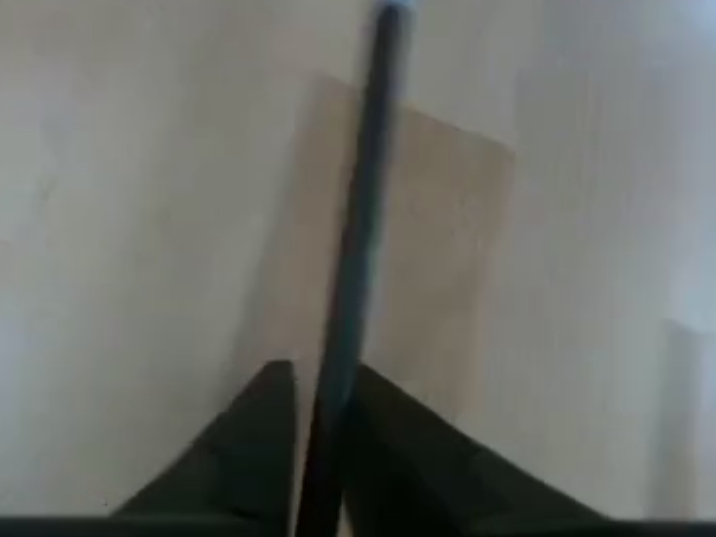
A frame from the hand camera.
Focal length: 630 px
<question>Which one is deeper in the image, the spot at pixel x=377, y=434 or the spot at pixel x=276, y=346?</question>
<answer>the spot at pixel x=276, y=346</answer>
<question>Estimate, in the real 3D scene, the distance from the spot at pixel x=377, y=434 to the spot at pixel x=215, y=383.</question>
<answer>4.3 cm</answer>
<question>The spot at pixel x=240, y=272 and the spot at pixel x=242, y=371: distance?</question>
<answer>1.9 cm</answer>
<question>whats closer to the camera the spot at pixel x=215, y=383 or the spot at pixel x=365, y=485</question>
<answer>the spot at pixel x=365, y=485</answer>
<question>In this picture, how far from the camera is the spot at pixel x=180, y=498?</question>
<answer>5.8 cm</answer>
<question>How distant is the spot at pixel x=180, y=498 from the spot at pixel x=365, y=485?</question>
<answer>3.4 cm</answer>
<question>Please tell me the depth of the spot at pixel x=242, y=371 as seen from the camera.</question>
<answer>11.6 cm</answer>
